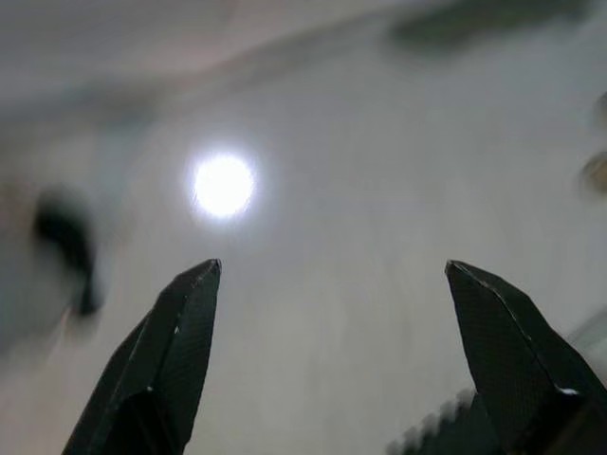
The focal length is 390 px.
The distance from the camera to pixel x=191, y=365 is 0.084 metres.
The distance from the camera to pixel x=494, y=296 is 0.085 metres.
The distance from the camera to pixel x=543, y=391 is 0.069 metres.
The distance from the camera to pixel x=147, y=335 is 0.076 metres.
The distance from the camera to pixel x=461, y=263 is 0.109 metres.
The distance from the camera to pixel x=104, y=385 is 0.067 metres.
